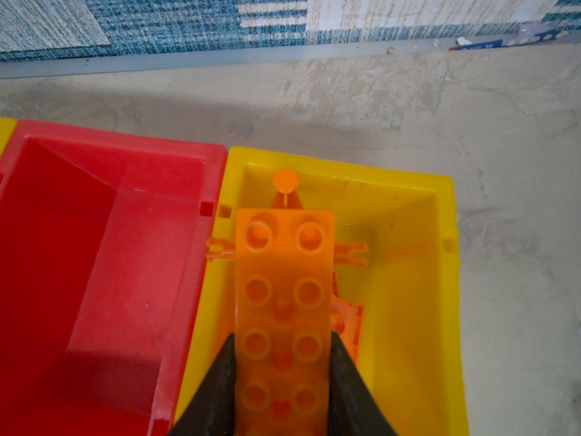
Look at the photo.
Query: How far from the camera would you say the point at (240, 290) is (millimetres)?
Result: 77
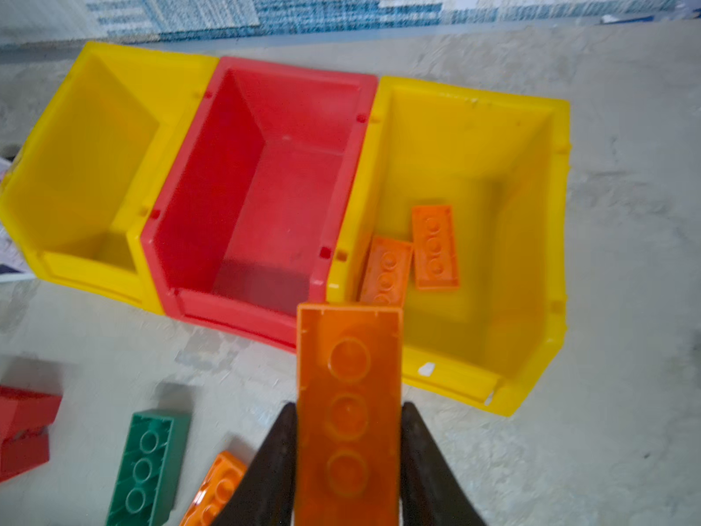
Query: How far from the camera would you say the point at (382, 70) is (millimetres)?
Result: 299
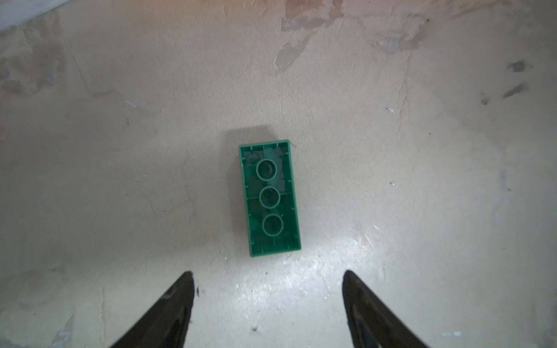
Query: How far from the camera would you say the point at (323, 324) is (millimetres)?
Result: 142
